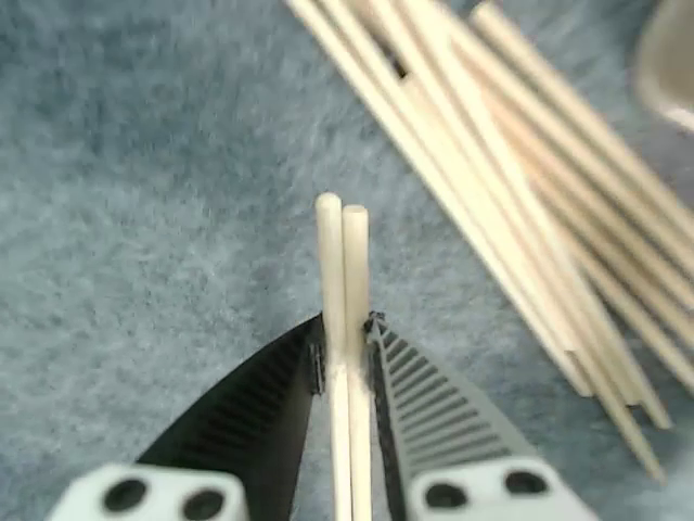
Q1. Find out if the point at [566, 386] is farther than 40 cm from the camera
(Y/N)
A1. N

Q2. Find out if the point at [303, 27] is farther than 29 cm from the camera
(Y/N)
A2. N

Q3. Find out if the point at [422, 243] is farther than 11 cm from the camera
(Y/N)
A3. Y

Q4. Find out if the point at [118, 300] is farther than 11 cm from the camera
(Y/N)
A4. Y

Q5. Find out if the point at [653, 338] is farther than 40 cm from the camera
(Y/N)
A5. N

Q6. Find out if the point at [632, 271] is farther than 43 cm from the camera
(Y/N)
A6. N

